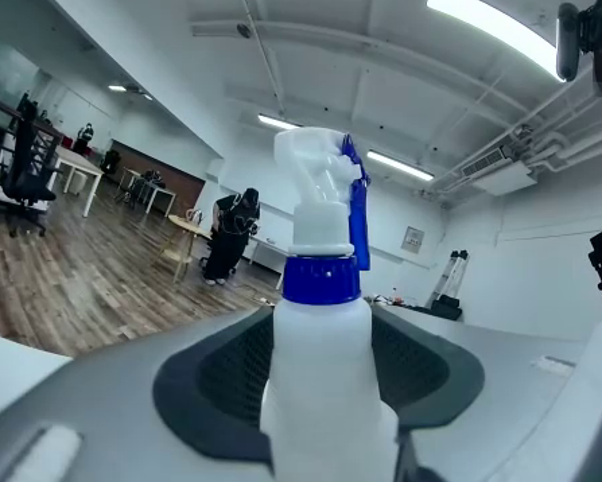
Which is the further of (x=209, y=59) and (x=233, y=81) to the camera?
(x=233, y=81)

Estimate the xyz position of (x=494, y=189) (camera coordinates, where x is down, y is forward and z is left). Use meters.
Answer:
(-0.668, 2.155, -2.835)

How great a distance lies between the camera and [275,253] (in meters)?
4.575

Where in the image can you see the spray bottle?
[321,408]

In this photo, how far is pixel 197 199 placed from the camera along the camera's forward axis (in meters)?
4.804

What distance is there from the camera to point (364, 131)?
318.8 centimetres

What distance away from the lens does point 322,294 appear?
0.085 meters

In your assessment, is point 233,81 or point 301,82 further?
point 233,81

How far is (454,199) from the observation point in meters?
3.670

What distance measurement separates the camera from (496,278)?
214.3 centimetres

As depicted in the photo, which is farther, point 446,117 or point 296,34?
point 446,117

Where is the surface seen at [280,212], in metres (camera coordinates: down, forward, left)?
(-0.644, 4.521, 0.458)

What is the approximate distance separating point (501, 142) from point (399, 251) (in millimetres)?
2895

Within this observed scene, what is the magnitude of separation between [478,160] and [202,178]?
5.559m

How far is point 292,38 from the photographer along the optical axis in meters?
1.796

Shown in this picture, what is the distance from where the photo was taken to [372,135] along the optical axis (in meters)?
3.210

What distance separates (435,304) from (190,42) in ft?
19.155

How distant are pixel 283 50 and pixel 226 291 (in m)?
3.514
